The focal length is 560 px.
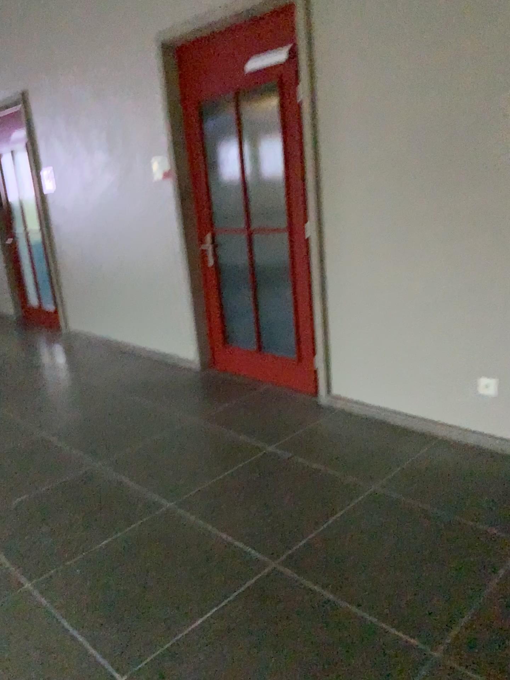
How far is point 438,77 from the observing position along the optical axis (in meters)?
2.64

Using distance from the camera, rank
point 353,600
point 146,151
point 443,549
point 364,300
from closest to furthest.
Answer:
point 353,600 < point 443,549 < point 364,300 < point 146,151

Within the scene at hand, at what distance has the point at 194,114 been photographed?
400cm

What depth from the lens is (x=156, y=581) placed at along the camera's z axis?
2.12m

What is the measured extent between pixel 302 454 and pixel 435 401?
780 millimetres

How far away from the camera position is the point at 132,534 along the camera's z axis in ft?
7.98

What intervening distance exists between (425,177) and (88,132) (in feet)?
10.8

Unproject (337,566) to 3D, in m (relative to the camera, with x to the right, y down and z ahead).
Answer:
(0.31, 0.87, 2.12)

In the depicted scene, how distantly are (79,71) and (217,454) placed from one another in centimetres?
357

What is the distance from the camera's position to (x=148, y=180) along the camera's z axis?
448 cm

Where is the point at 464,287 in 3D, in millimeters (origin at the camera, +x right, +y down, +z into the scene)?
(1043, -226, 2791)

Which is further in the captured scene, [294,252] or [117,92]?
[117,92]

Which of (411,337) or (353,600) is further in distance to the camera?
(411,337)

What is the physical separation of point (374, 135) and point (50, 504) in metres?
2.47

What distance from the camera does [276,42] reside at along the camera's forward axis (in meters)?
3.33

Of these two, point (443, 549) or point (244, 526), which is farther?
point (244, 526)

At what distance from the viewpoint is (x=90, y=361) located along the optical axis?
4.97 m

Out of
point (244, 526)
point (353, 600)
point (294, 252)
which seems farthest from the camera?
point (294, 252)

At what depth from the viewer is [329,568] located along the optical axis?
2.11 m

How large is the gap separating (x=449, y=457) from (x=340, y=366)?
0.90 m

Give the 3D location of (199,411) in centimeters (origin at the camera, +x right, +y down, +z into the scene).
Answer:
(-36, 52, 369)

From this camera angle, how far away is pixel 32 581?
219 cm

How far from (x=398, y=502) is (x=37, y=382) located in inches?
125
